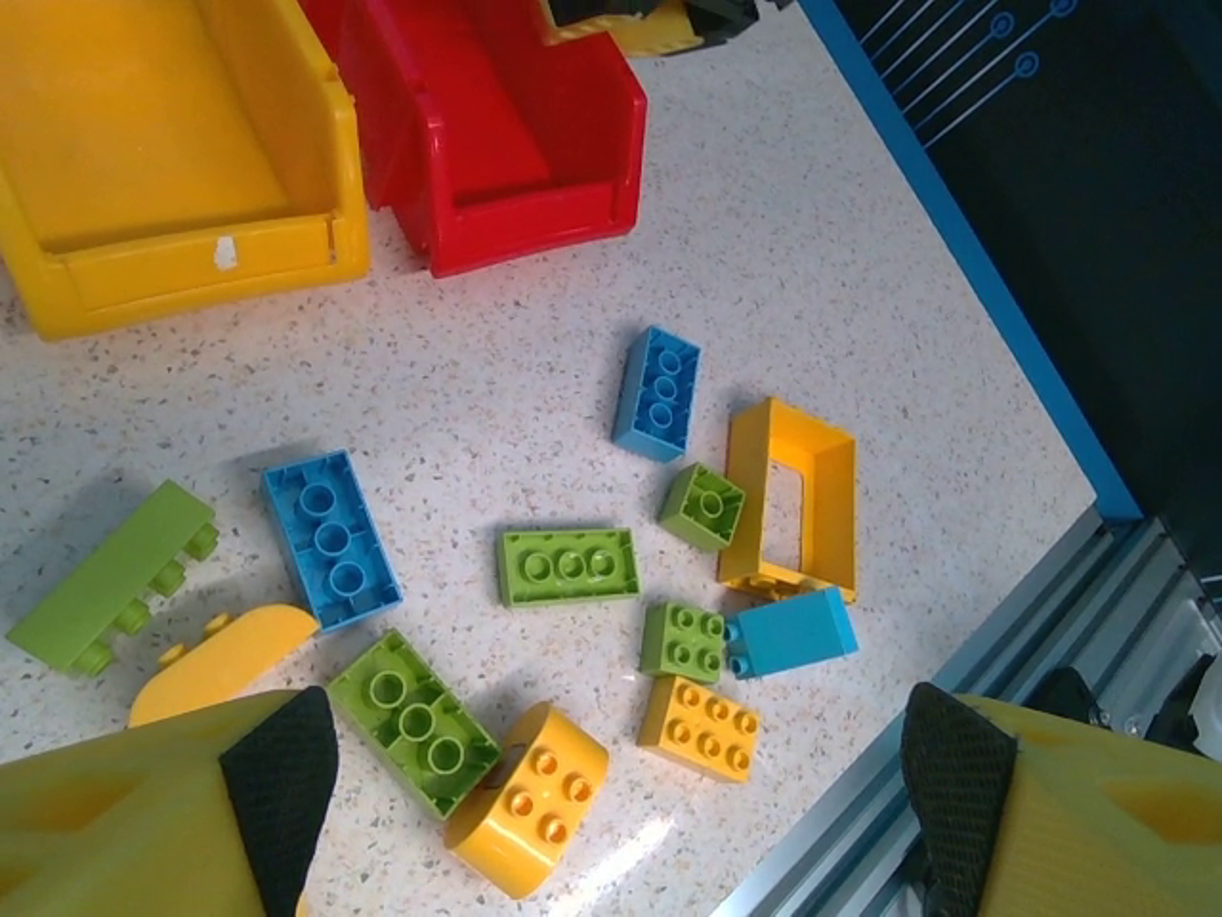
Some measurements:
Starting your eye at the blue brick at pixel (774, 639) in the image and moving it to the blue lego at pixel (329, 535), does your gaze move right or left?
Left

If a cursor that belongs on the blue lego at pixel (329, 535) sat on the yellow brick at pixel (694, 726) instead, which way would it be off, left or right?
Right

